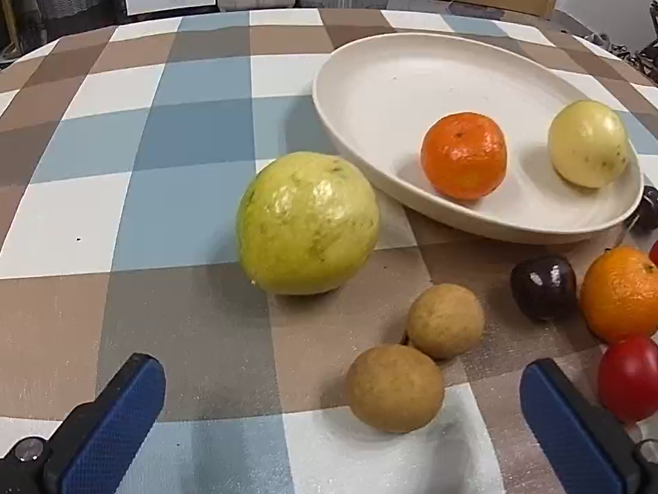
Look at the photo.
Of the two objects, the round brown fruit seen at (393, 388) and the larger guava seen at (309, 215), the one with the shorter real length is the round brown fruit.
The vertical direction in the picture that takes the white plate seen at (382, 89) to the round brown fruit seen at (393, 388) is down.
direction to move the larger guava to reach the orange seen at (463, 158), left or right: right
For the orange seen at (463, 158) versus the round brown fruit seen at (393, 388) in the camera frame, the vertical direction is up.
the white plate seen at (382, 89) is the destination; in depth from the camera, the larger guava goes farther
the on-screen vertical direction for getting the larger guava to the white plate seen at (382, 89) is up
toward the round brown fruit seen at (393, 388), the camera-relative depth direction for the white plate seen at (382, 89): closer
